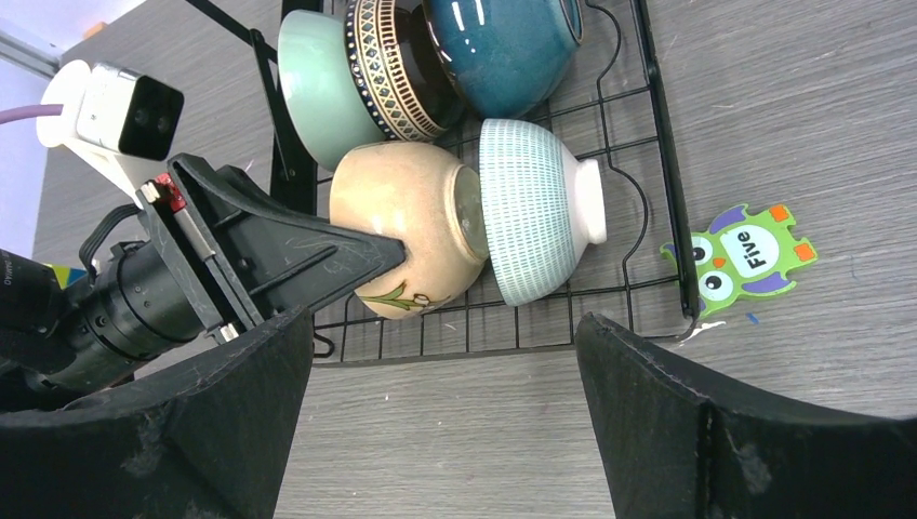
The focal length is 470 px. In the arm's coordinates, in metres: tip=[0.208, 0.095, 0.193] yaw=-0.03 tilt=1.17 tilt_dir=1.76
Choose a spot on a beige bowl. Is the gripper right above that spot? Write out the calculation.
Beige bowl: at (406, 189)
Where the gripper would land: (572, 352)
Gap right in the image ≈ -0.060 m
Gap up in the image ≈ 0.083 m
Image right, in the arm's axes = (cos(yaw), sin(yaw)) = (cos(-0.03), sin(-0.03)) = (1.000, -0.030)
Image up, in the arm's axes = (-sin(yaw), cos(yaw)) = (0.030, 1.000)
Move = gap right × image right + gap up × image up = -0.060 × (1.000, -0.030) + 0.083 × (0.030, 1.000) = (-0.058, 0.085) m
Target = tip + move = (0.208, 0.095) + (-0.058, 0.085) = (0.150, 0.180) m
Length of the move = √((-0.058)² + 0.085²) = 0.103 m
Lined up (within 0.02 m)? 0.103 ≥ 0.02, so no
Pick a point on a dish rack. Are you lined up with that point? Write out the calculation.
Dish rack: at (297, 178)
Where the gripper would land: (572, 352)
Gap right in the image ≈ -0.204 m
Gap up in the image ≈ 0.144 m
Image right, in the arm's axes = (cos(yaw), sin(yaw)) = (cos(-0.03), sin(-0.03)) = (1.000, -0.030)
Image up, in the arm's axes = (-sin(yaw), cos(yaw)) = (0.030, 1.000)
Move = gap right × image right + gap up × image up = -0.204 × (1.000, -0.030) + 0.144 × (0.030, 1.000) = (-0.200, 0.150) m
Target = tip + move = (0.208, 0.095) + (-0.200, 0.150) = (0.008, 0.245) m
Length of the move = √((-0.200)² + 0.150²) = 0.250 m
Lined up (within 0.02 m)? 0.250 ≥ 0.02, so no
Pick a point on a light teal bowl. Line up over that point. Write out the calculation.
Light teal bowl: at (335, 127)
Where the gripper would land: (572, 352)
Gap right in the image ≈ -0.134 m
Gap up in the image ≈ 0.153 m
Image right, in the arm's axes = (cos(yaw), sin(yaw)) = (cos(-0.03), sin(-0.03)) = (1.000, -0.030)
Image up, in the arm's axes = (-sin(yaw), cos(yaw)) = (0.030, 1.000)
Move = gap right × image right + gap up × image up = -0.134 × (1.000, -0.030) + 0.153 × (0.030, 1.000) = (-0.129, 0.157) m
Target = tip + move = (0.208, 0.095) + (-0.129, 0.157) = (0.079, 0.252) m
Length of the move = √((-0.129)² + 0.157²) = 0.203 m
Lined up already (within 0.02 m)? 0.203 ≥ 0.02, so no
